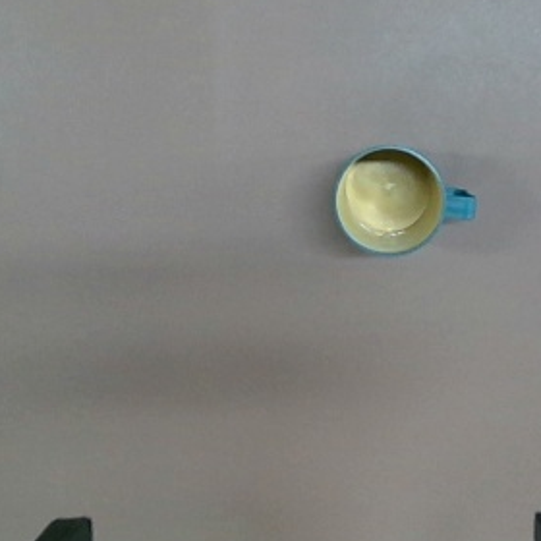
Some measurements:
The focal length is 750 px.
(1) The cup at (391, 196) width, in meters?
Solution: roughly 0.090 meters
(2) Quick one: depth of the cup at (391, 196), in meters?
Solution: roughly 0.630 meters
